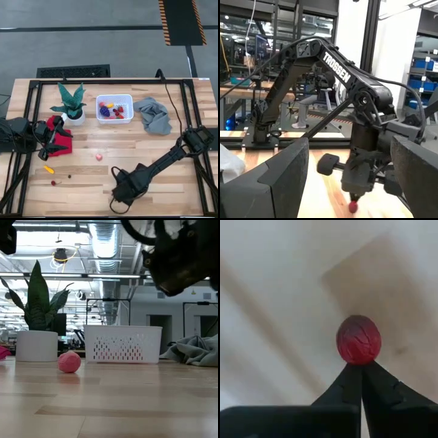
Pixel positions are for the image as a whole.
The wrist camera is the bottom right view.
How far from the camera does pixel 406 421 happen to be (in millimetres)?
47

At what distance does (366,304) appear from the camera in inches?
4.07

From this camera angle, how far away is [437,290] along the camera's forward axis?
10.0 centimetres

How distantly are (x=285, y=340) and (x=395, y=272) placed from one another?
7.0 cm

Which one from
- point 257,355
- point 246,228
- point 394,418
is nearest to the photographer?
point 394,418

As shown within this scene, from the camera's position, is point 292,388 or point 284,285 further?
point 292,388

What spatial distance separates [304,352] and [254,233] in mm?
65

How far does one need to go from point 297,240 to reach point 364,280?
0.037 m

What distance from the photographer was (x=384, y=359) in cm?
11.5

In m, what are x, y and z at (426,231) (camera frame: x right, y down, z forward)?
(0.046, -0.046, 0.090)

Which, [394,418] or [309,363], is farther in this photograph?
[309,363]

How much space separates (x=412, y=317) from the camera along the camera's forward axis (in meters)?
0.105

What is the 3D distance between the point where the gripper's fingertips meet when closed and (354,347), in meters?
0.017

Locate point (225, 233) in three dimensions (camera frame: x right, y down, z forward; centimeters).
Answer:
(-4.8, -4.4, 9.3)

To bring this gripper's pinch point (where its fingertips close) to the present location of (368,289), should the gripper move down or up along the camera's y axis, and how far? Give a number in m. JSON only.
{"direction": "up", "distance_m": 0.039}

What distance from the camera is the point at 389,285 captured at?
0.099 m

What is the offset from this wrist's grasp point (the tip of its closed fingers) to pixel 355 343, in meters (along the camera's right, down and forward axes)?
(-0.004, -0.012, -0.012)

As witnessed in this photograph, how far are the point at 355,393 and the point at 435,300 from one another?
0.232ft

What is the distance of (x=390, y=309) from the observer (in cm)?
10.4

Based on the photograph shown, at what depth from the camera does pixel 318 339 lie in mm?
111

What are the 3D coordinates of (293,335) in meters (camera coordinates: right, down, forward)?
(-0.019, 0.004, 0.111)

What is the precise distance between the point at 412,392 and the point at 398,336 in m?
0.050

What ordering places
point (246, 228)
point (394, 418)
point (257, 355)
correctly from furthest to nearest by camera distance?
1. point (257, 355)
2. point (246, 228)
3. point (394, 418)

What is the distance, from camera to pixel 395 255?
3.70 inches

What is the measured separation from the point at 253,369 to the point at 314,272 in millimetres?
68

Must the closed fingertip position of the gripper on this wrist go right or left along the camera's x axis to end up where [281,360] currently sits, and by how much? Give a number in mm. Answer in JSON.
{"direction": "left", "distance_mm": 45}
